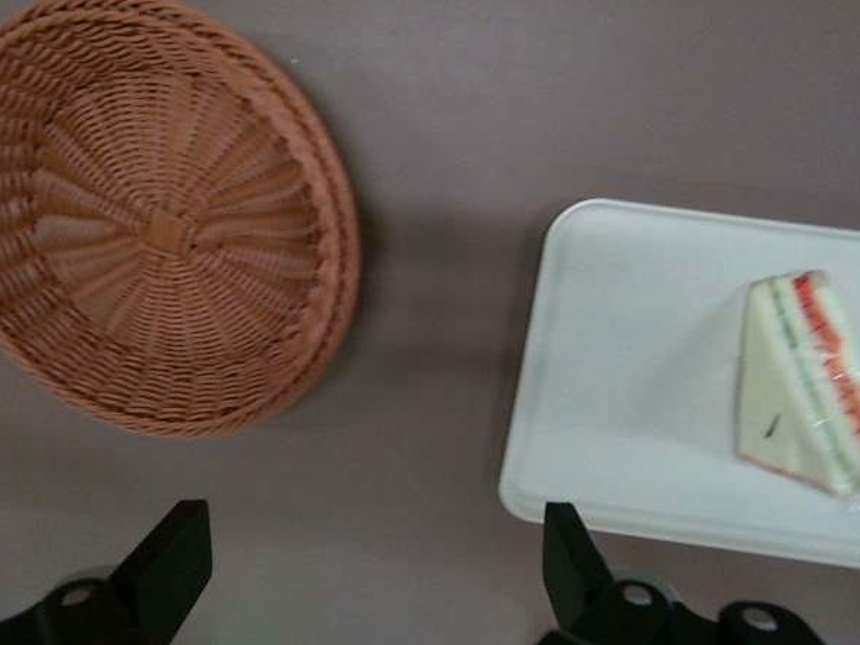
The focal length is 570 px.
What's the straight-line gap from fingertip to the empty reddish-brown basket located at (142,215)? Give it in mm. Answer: 341 millimetres
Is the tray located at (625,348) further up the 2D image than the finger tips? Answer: yes
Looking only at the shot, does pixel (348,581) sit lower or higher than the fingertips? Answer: lower
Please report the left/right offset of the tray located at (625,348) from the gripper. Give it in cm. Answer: right: 16.4 centimetres
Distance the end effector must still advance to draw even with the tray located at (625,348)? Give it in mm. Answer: 261 millimetres
